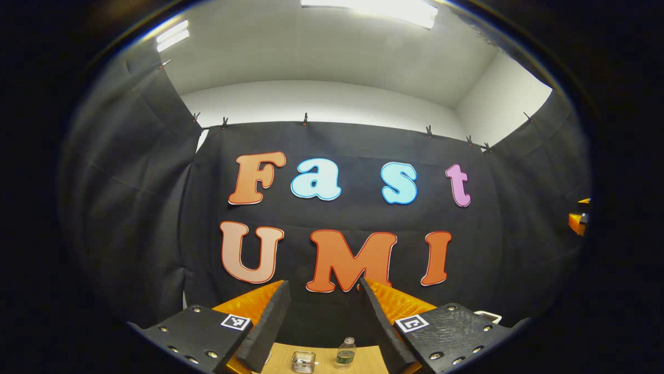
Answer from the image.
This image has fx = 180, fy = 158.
<question>Let me know the depth of the point at (304, 174).
1. 64.4 cm 2. 90.2 cm 3. 126.3 cm</question>
<answer>1. 64.4 cm</answer>
<question>Which sits further from the lens, the point at (194, 104) or the point at (449, 225)?
1. the point at (449, 225) 2. the point at (194, 104)</question>
<answer>2. the point at (194, 104)</answer>
<question>closer one? the point at (406, 240) / the point at (437, 188)
1. the point at (406, 240) 2. the point at (437, 188)</question>
<answer>1. the point at (406, 240)</answer>
<question>Based on this photo, what's the distance between the point at (406, 240) and the point at (304, 174)?
1. 48.4 cm 2. 22.1 cm</question>
<answer>1. 48.4 cm</answer>
